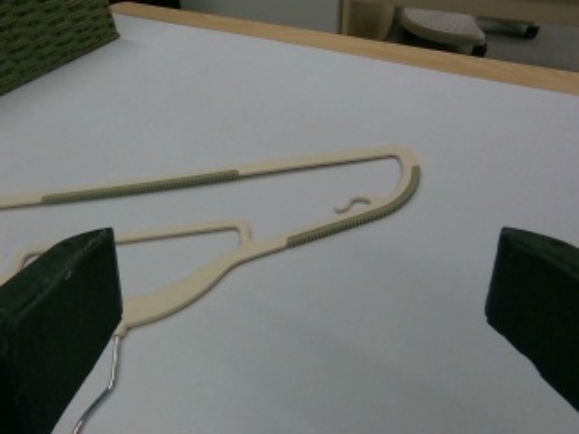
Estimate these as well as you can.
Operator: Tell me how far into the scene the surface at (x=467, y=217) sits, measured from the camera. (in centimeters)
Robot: 25.9
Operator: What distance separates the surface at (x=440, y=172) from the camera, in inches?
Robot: 11.5
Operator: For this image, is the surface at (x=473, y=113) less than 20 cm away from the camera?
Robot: No.
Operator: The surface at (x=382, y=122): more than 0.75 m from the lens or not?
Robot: No.
